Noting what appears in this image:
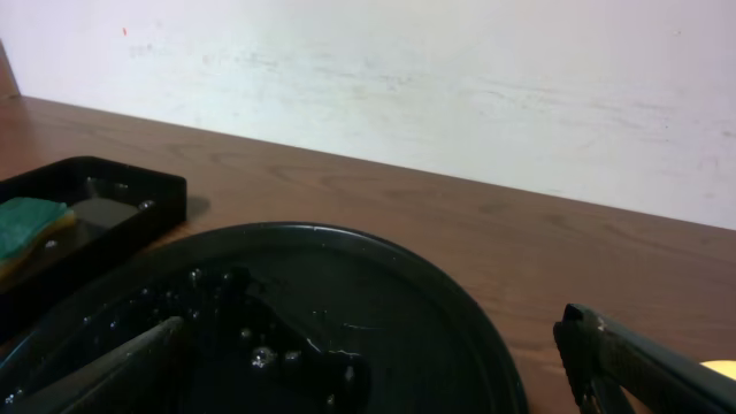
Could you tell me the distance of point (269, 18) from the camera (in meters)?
0.59

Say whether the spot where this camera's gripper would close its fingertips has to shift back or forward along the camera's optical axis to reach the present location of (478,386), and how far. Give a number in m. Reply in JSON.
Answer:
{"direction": "forward", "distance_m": 0.176}

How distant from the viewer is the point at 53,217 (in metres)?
0.39

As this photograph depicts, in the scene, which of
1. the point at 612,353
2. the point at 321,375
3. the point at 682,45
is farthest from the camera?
the point at 682,45

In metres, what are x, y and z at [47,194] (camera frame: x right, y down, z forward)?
(-0.386, -0.013, 0.449)

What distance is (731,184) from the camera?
51.2 cm

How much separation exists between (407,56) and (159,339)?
21.62 inches

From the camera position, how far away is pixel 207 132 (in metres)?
0.71

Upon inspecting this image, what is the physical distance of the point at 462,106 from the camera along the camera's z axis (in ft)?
1.86

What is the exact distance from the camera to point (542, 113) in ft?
1.77

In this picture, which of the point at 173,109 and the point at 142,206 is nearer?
the point at 142,206

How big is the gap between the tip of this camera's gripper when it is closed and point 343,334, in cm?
22.6

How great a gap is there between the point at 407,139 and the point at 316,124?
161 millimetres

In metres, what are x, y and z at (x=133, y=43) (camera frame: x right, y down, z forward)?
(-0.431, -0.303, 0.690)

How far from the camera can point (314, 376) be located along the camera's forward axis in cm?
27.2

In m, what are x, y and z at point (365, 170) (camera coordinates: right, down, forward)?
(0.001, -0.056, 0.609)

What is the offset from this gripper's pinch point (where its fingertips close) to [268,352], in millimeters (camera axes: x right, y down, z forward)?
(-74, 79, 192)

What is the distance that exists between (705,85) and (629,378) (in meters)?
0.59

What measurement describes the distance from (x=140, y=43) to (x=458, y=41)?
1.884 feet

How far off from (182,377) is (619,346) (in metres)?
0.10

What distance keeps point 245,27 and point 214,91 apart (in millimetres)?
136

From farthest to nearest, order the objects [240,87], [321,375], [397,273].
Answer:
[240,87] > [397,273] > [321,375]

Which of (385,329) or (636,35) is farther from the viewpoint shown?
(636,35)

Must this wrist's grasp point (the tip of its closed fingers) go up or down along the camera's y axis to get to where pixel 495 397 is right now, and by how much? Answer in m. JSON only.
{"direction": "down", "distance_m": 0.100}

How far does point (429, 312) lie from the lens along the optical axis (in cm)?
33.3

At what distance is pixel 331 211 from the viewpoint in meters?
0.49

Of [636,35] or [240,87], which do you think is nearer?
[636,35]
